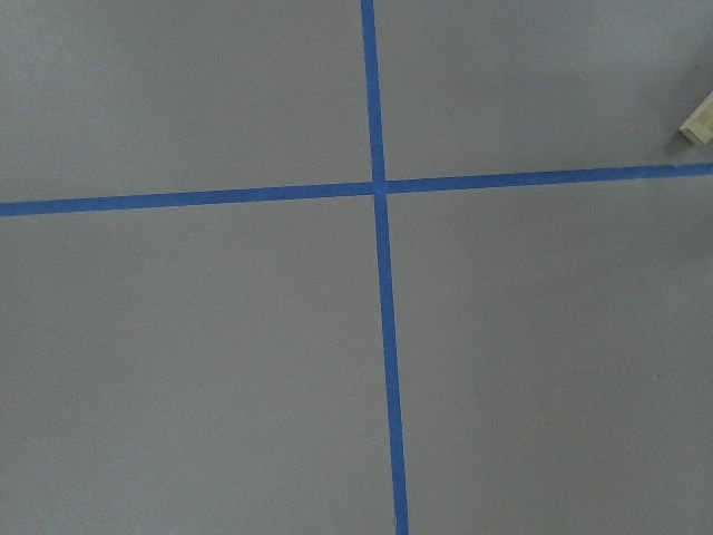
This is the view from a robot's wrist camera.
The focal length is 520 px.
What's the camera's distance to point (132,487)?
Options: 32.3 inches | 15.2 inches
15.2 inches
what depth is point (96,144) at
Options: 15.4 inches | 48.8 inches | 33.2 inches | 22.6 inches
15.4 inches
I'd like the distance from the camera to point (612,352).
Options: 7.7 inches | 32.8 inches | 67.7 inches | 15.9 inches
15.9 inches
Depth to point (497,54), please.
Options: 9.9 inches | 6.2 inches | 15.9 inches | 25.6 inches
15.9 inches
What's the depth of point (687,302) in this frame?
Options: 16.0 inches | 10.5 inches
16.0 inches
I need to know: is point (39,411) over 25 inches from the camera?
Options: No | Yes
No
